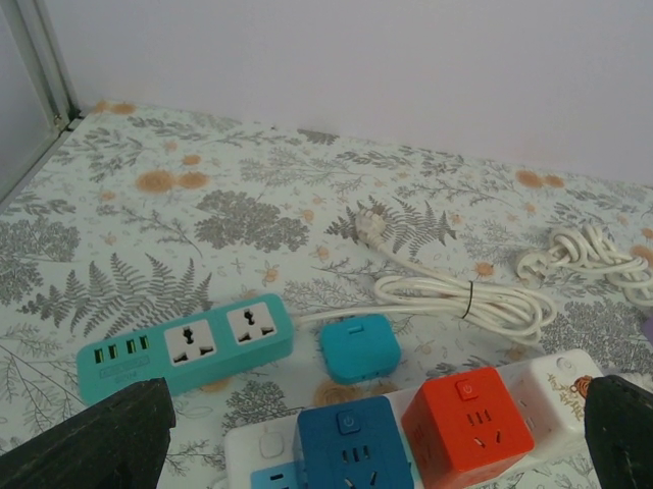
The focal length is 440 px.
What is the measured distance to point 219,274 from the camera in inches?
17.40

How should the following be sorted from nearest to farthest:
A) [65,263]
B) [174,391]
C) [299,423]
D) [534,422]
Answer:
[299,423]
[534,422]
[174,391]
[65,263]

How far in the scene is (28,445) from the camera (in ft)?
0.228

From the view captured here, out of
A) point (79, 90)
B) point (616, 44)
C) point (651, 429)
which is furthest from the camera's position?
point (79, 90)

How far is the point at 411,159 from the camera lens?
609mm

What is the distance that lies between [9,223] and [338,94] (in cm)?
39.0

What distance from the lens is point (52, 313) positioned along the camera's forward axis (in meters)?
0.397

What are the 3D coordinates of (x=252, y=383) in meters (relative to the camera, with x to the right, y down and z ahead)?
(-0.060, 0.115, 0.371)

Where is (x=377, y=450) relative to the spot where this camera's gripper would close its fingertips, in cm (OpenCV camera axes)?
(1.9, 8.6, 16.1)

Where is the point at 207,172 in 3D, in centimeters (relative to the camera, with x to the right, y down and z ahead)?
(-14.1, -8.6, 54.3)

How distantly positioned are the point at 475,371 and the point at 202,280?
267mm

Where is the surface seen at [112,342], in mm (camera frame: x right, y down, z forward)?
(-162, 75, 352)

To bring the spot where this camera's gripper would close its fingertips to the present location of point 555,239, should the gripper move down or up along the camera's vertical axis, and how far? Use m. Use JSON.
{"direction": "up", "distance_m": 0.040}

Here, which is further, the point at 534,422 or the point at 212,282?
the point at 212,282

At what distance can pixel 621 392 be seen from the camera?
76 millimetres

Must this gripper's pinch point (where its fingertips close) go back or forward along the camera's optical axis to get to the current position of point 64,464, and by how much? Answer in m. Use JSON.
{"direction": "back", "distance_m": 0.027}

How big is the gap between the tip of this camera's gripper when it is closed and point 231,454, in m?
0.252

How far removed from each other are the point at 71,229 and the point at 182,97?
244 mm

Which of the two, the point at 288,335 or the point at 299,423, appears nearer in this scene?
the point at 299,423

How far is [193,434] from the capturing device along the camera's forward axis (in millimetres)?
340

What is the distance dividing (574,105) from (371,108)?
0.270 meters

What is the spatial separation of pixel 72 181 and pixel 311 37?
31.6 centimetres

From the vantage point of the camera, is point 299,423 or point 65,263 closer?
point 299,423

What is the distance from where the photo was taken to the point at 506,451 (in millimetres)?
262

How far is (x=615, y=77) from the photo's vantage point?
521mm

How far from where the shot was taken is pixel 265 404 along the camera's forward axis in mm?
360

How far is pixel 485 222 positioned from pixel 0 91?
0.583 metres
